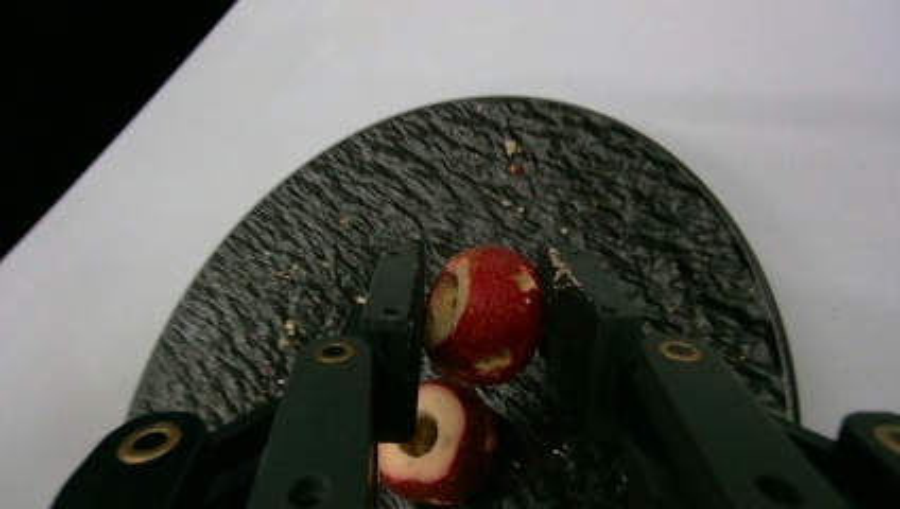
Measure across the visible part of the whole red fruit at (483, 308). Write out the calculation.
Actual size ≈ 2.8 cm
Opposite edges: (483, 247), (483, 384)
Apparent size = 384 − 247 = 137 px
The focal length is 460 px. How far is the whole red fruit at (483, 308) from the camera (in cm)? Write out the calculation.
Depth = focal length × actual size / apparent size = 460 × 2.8 / 137 = 9.4 cm
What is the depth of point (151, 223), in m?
0.30
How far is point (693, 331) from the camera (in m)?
0.10
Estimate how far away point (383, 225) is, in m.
0.18
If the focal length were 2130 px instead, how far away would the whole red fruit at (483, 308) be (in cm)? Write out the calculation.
Depth = focal length × actual size / apparent size = 2130 × 2.8 / 137 = 43.5 cm
